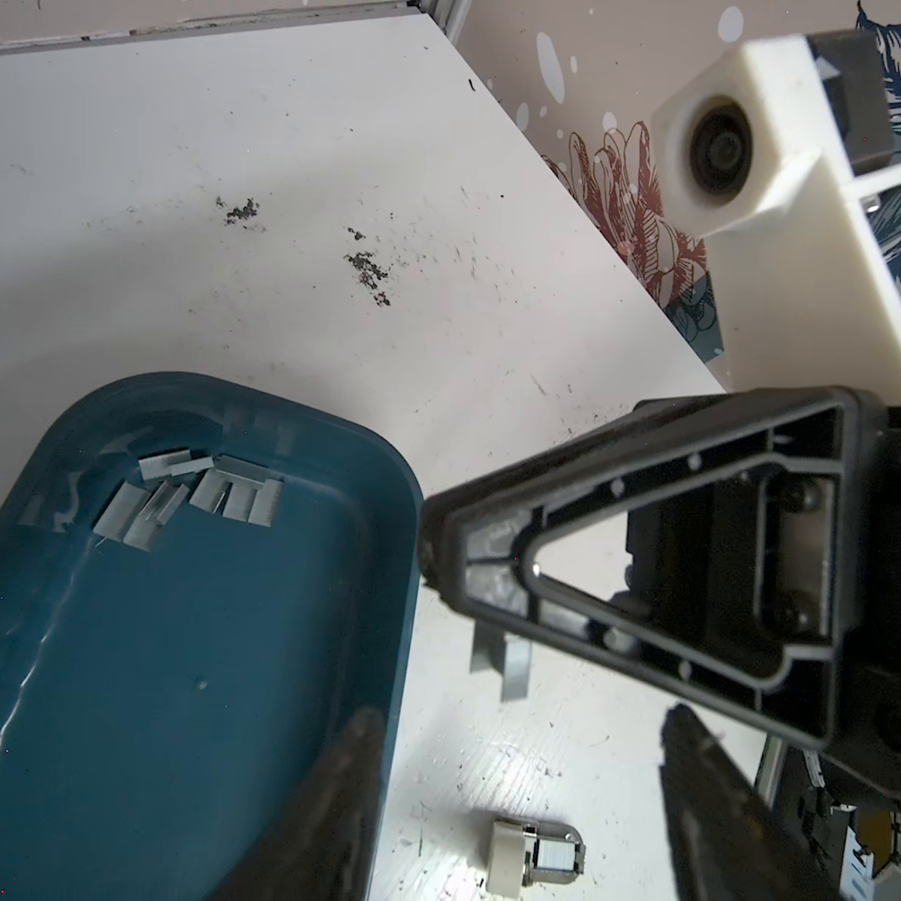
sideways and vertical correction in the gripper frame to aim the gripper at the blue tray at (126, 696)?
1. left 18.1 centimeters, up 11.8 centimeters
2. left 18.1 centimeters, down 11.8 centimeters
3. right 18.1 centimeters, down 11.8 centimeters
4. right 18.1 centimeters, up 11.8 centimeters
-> 2. left 18.1 centimeters, down 11.8 centimeters
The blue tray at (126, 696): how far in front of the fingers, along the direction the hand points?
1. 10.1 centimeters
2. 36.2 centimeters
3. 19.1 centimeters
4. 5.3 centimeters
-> 1. 10.1 centimeters
